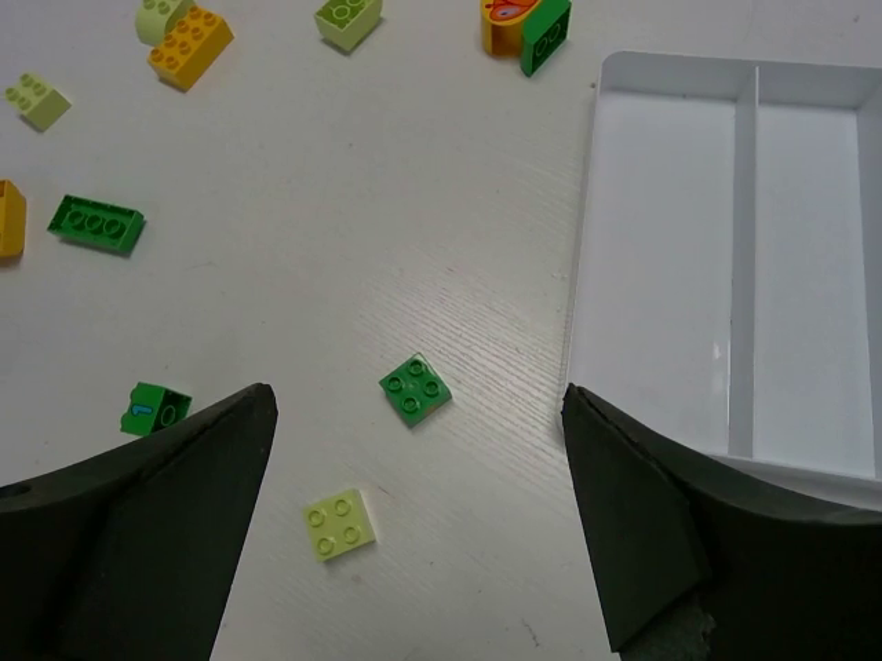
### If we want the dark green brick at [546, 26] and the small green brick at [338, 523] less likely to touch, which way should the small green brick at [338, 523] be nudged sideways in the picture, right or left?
left

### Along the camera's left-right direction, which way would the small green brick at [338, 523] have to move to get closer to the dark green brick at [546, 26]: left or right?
right

